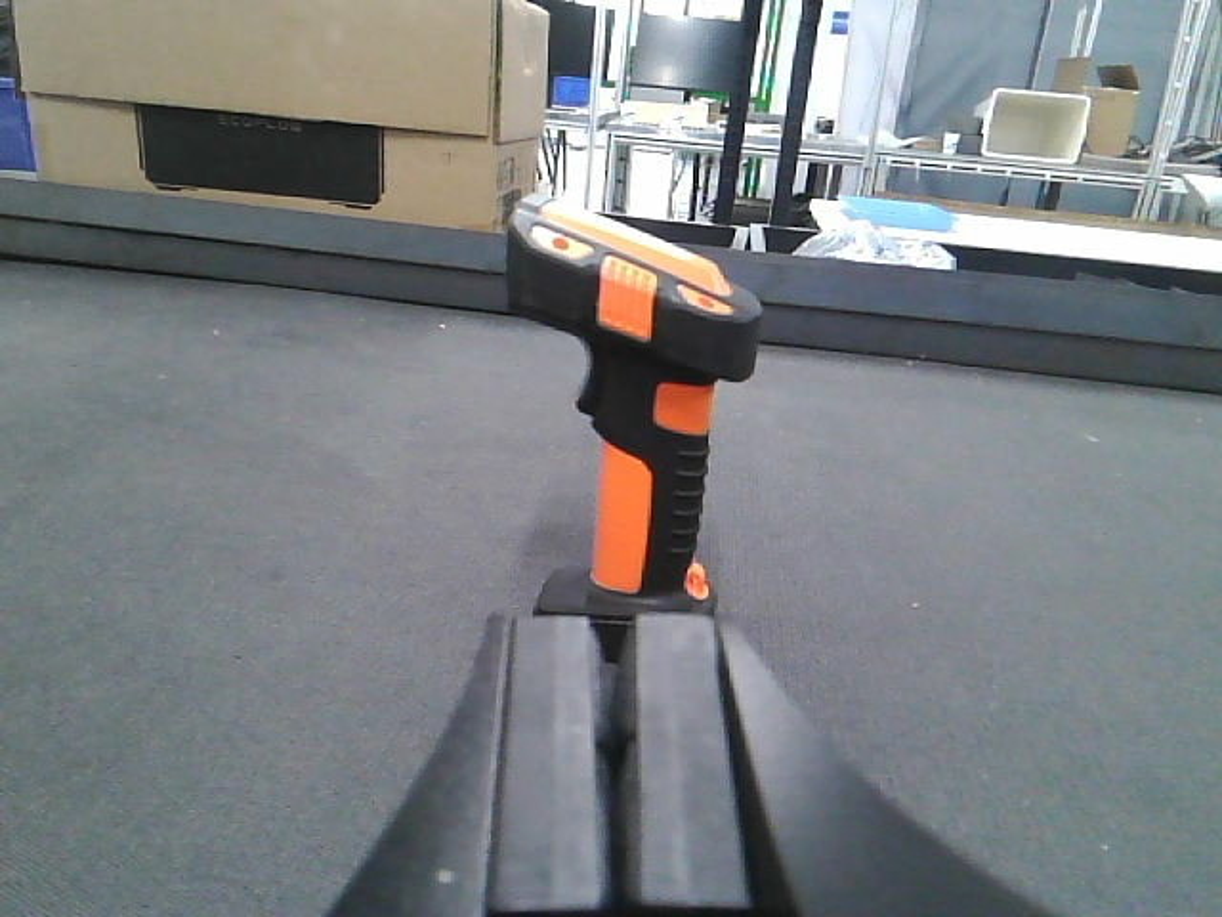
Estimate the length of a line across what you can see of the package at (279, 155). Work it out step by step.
Actual span ≈ 8.5 cm
Opposite edges: (275, 205), (283, 119)
Span in the image = sqrt((283 - 275)^2 + (205 - 119)^2) = 86 px
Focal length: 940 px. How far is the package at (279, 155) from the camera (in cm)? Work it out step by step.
Depth = focal length * actual span / span in the image = 940 * 8.5 / 86 = 92.9 cm
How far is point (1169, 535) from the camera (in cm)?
57.1
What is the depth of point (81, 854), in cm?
29.4
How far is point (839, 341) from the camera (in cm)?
90.6
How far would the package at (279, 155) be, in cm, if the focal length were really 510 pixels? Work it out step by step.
Depth = focal length * actual span / span in the image = 510 * 8.5 / 86 = 50.4 cm
